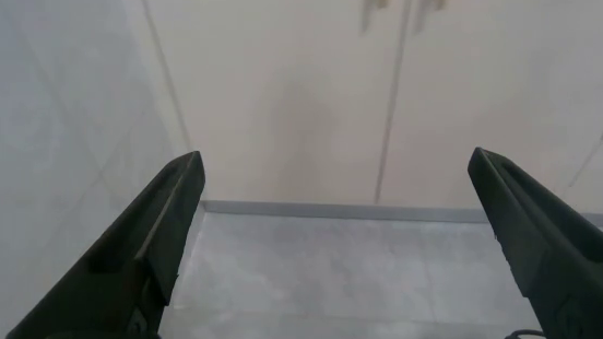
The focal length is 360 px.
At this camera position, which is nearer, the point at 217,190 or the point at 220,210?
the point at 217,190

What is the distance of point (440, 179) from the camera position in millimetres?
775

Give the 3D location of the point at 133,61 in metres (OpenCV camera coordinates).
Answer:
(-0.275, -0.176, 0.589)

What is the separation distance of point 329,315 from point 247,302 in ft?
0.60

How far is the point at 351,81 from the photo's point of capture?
0.63m

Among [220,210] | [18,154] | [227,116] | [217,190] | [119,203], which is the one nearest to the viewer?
[18,154]

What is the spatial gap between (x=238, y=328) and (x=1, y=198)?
0.52 metres

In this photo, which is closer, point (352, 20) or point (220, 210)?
point (352, 20)

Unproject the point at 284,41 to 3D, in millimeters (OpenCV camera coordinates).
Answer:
(-27, -211, 589)

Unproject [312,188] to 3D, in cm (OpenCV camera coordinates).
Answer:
(2.7, 4.6, 81.1)

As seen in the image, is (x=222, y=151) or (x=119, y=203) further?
(x=222, y=151)

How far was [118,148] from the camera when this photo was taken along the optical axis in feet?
1.81

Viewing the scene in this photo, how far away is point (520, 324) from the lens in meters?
0.72

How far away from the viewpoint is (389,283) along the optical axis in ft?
2.62

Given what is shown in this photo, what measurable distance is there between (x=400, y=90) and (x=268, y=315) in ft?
1.76

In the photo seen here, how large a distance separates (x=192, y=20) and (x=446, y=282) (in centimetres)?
74.7

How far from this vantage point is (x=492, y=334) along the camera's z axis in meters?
0.71

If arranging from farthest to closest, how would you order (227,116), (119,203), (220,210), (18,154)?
(220,210) → (227,116) → (119,203) → (18,154)

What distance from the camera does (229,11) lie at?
1.846 ft

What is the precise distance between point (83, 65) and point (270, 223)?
58.1 centimetres

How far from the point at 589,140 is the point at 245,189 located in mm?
732

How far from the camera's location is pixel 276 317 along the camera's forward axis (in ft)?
2.46

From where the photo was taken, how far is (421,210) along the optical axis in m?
0.91
